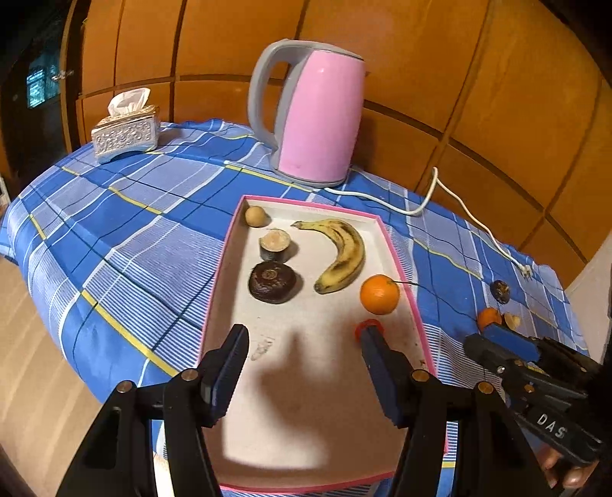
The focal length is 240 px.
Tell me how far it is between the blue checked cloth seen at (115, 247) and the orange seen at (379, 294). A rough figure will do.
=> It's about 0.30 m.
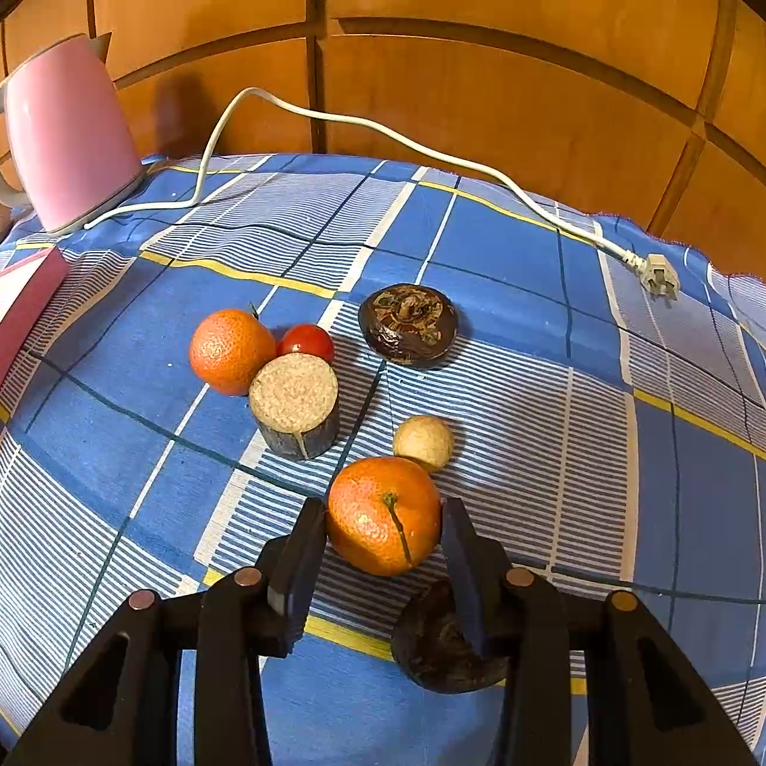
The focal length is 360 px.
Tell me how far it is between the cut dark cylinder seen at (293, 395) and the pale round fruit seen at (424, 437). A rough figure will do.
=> It's about 0.05 m.
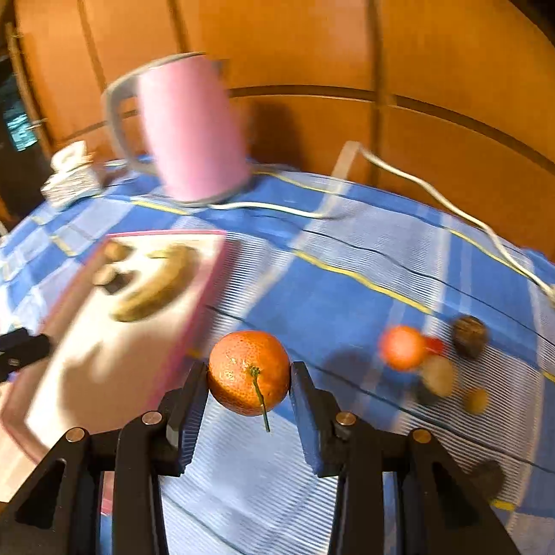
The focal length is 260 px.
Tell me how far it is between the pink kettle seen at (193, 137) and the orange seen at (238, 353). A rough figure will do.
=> It's about 0.32 m.
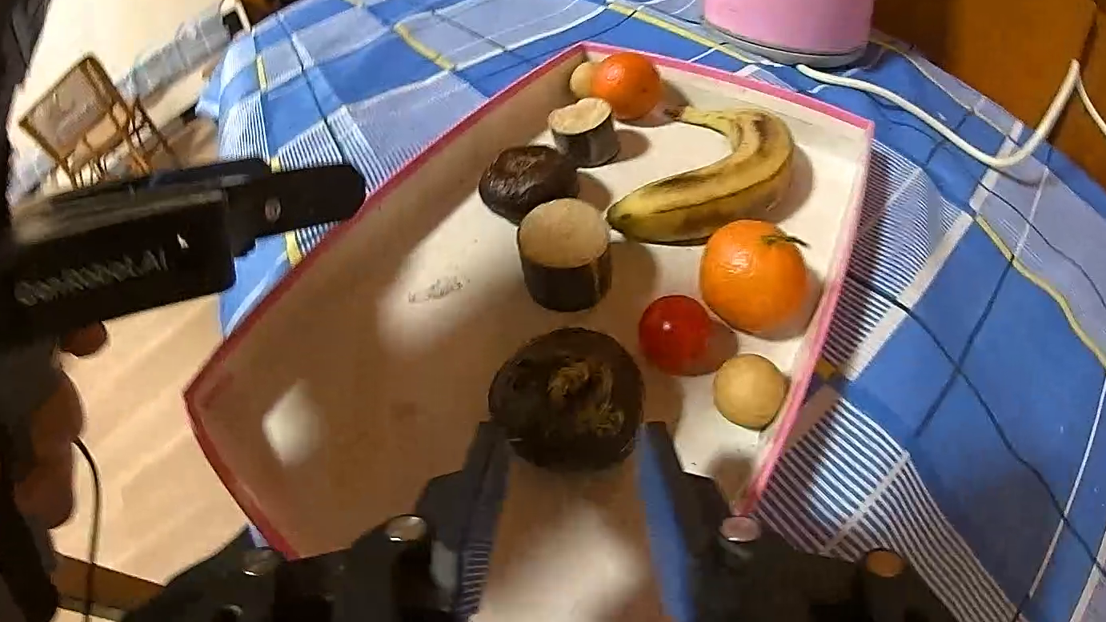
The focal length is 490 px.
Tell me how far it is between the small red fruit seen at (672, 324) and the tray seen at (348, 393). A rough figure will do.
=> It's about 0.12 m.
